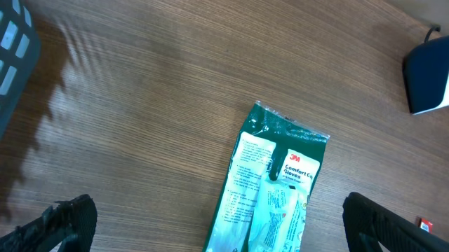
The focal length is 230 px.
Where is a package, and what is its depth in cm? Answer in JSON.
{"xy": [278, 224], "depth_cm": 27.3}
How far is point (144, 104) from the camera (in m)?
0.28
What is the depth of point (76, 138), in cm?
25.8
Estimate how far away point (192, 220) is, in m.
0.29
